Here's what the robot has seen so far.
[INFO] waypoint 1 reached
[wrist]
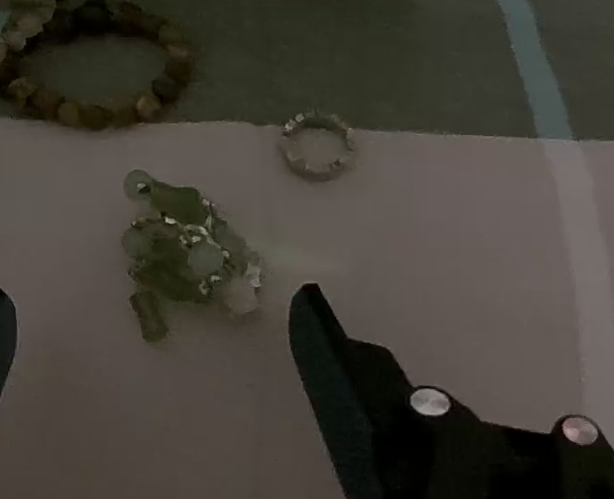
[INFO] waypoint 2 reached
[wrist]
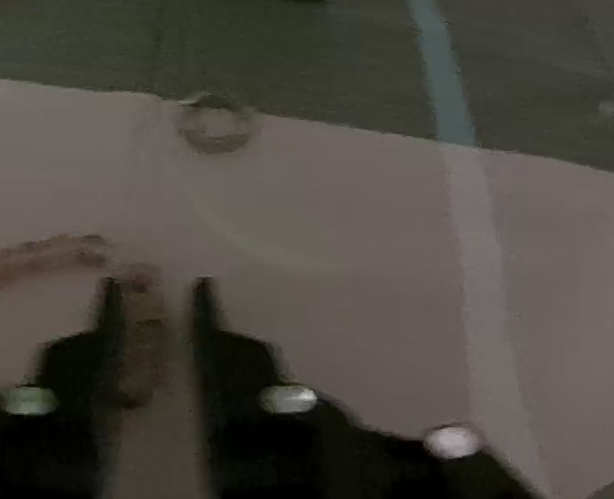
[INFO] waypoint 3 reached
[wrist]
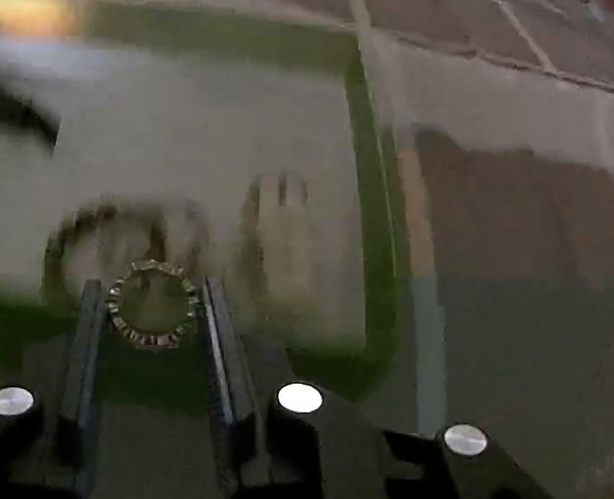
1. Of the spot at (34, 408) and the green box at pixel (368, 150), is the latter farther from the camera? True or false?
True
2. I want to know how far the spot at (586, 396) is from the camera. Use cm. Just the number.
27.3
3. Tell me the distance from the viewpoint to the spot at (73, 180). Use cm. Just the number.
27.4
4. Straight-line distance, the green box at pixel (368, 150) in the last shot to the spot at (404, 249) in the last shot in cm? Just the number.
7.3
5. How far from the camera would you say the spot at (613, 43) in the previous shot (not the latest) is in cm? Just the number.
26.7
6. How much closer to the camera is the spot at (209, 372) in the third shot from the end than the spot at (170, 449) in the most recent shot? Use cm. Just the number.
8.1
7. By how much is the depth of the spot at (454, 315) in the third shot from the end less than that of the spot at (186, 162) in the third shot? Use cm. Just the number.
14.1
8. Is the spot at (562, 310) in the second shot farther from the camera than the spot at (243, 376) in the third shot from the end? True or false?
True
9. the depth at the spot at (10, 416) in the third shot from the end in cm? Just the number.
11.8
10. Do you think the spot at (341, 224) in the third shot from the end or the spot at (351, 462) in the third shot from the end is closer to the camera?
spot at (351, 462) in the third shot from the end
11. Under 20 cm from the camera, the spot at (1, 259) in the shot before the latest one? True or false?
True
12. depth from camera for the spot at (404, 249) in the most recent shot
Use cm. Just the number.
30.8
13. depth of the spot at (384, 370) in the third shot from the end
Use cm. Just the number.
9.3
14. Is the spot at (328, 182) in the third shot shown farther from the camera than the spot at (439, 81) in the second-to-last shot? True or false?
True
